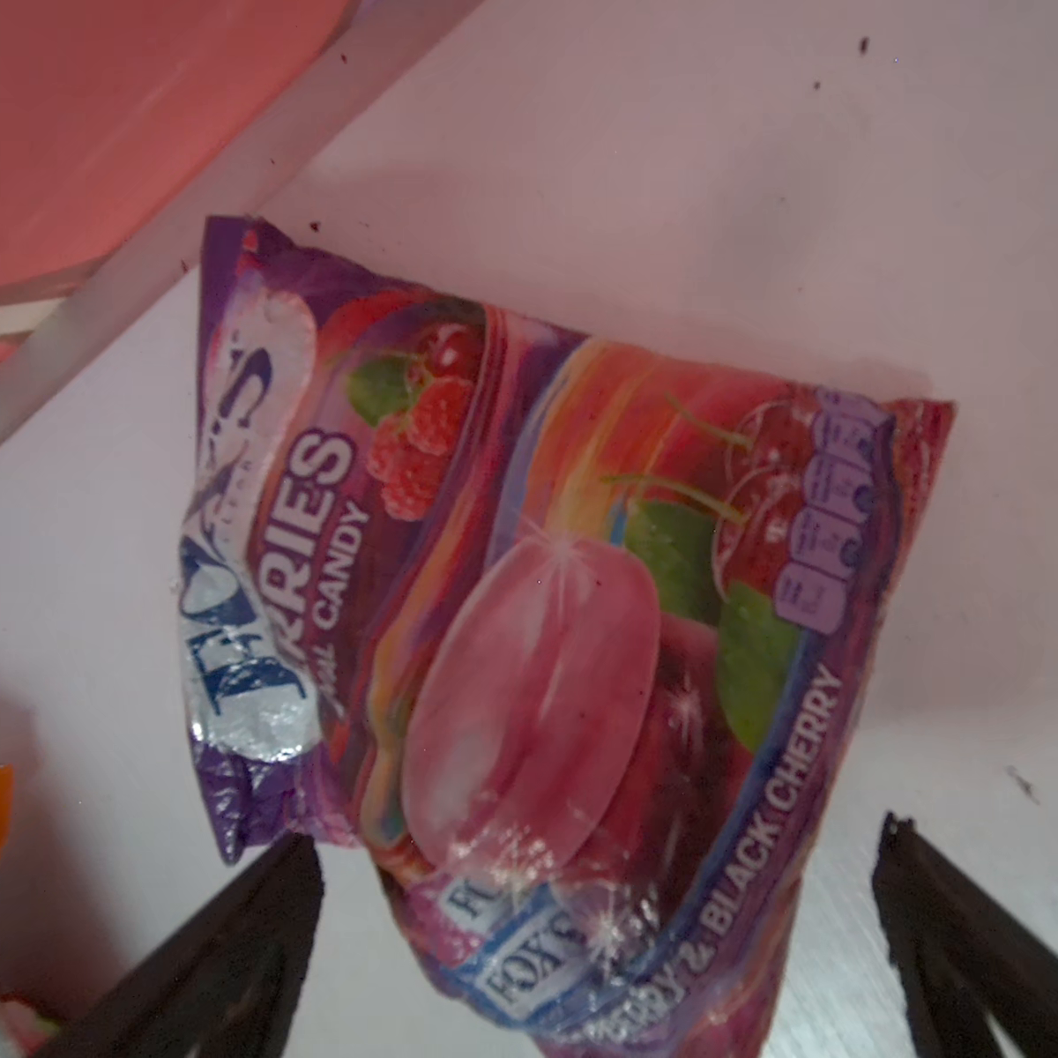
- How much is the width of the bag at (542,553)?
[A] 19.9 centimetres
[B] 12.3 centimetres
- [B] 12.3 centimetres
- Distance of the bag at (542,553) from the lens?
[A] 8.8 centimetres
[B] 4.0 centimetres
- [A] 8.8 centimetres
